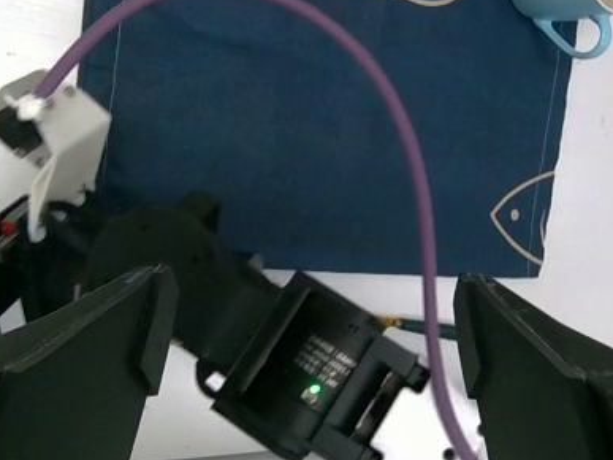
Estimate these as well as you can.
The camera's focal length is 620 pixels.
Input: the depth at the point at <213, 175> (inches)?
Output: 19.2 inches
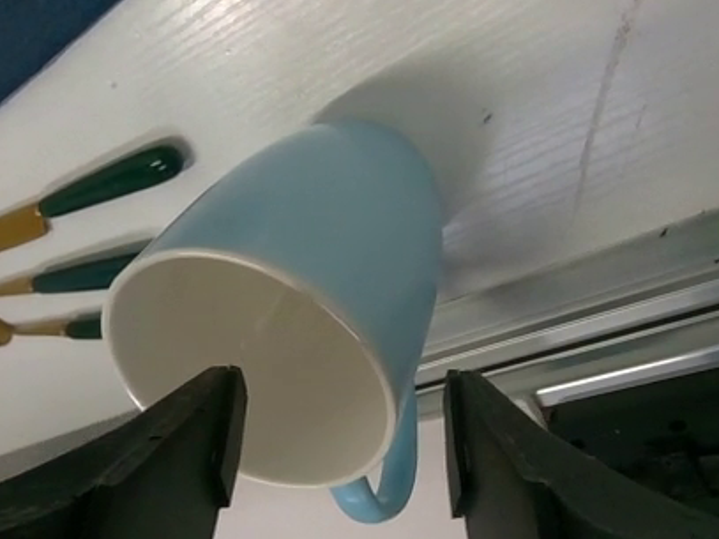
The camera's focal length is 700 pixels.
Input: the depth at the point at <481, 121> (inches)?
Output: 8.9 inches
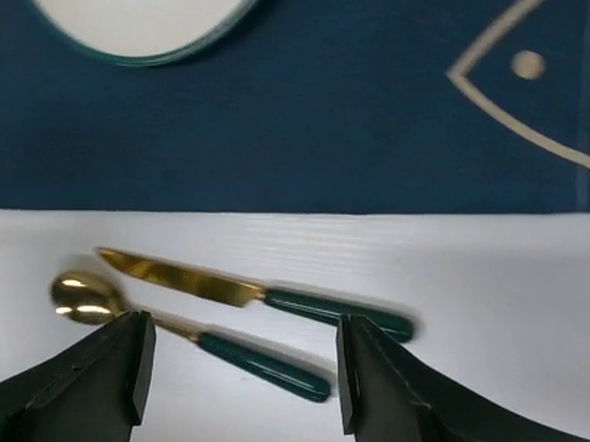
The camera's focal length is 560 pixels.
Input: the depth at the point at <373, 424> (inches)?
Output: 4.3 inches
